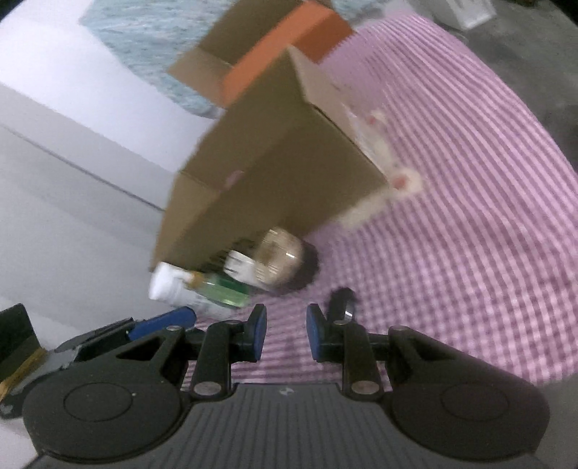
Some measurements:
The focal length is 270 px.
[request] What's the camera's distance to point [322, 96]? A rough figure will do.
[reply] 21 cm from the camera.
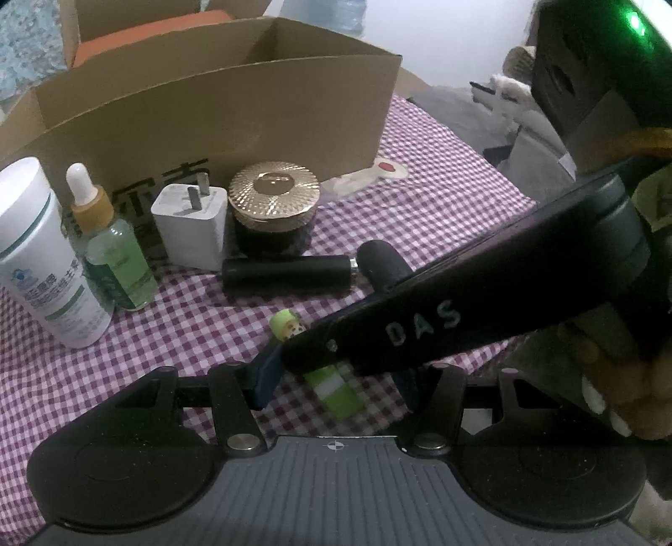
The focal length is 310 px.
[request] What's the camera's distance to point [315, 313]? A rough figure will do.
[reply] 18 cm from the camera.
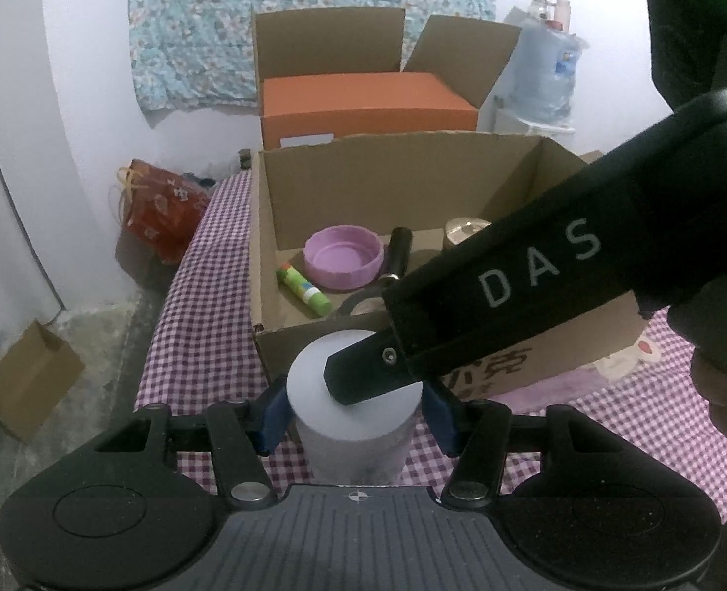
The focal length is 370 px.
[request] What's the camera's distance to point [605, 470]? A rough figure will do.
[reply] 6 cm from the camera.
